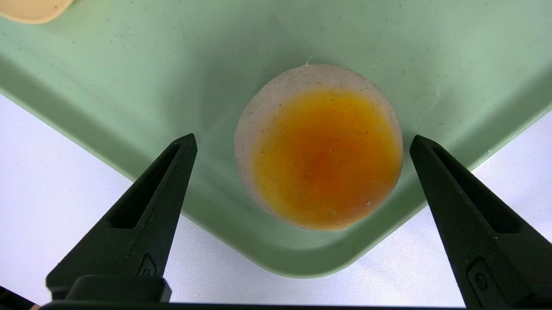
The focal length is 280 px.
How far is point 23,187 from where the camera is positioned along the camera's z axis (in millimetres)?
145

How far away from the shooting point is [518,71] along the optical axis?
0.361 ft

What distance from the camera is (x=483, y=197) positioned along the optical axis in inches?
3.26

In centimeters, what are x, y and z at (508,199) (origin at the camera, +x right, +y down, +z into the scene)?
(11.2, 2.1, 13.4)

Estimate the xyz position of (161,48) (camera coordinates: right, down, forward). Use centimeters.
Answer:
(-4.7, -4.4, 11.3)

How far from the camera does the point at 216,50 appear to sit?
0.368 ft

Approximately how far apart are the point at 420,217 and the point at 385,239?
0.83 inches

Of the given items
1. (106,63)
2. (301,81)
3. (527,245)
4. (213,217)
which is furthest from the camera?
(213,217)

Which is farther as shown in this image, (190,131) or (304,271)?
(304,271)

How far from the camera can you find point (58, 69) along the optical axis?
11.8cm

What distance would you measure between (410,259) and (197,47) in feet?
0.491

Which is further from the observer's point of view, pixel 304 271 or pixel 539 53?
pixel 304 271

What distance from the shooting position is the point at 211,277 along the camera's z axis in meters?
0.163

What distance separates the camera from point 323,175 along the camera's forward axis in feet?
0.320

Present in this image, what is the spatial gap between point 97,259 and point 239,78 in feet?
0.267

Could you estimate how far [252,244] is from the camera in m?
0.147

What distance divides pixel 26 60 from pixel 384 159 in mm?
152

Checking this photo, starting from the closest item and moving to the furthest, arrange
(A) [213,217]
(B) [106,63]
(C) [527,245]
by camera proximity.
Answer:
(C) [527,245] → (B) [106,63] → (A) [213,217]

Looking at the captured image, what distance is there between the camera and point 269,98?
99mm

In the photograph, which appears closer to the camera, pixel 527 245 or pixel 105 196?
pixel 527 245

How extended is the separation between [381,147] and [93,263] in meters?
0.089

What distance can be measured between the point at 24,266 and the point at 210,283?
11.4 centimetres

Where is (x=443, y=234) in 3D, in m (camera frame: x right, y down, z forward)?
(0.055, 0.026, 0.093)
